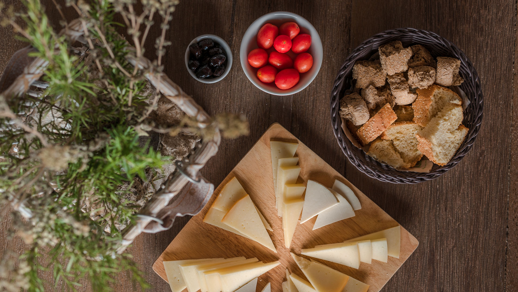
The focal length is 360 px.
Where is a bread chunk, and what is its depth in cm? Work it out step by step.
Location: (443, 135)
Edge pixels: (430, 159), (459, 105)
Apparent size = √((459 - 430)² + (159 - 105)²) = 61 px
Actual size ≈ 8.4 cm
Distance = focal length × actual size / apparent size = 360 × 8.4 / 61 = 49.6 cm
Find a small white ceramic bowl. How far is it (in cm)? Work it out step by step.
Location: (252, 45)
Edge pixels: (241, 41), (321, 61)
Apparent size = √((321 - 241)² + (61 - 41)²) = 82 px
Actual size ≈ 11.7 cm
Distance = focal length × actual size / apparent size = 360 × 11.7 / 82 = 51.4 cm
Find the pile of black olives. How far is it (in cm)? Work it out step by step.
Location: (207, 59)
Edge pixels: (199, 42), (215, 76)
Apparent size = √((215 - 199)² + (76 - 42)²) = 38 px
Actual size ≈ 5.3 cm
Distance = focal length × actual size / apparent size = 360 × 5.3 / 38 = 50.2 cm
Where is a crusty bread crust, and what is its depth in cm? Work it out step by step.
Location: (376, 125)
Edge pixels: (360, 140), (392, 109)
Apparent size = √((392 - 360)² + (140 - 109)²) = 45 px
Actual size ≈ 6.2 cm
Distance = focal length × actual size / apparent size = 360 × 6.2 / 45 = 49.6 cm
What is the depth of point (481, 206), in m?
0.577
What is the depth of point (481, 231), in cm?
57.9
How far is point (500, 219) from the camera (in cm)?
57.9
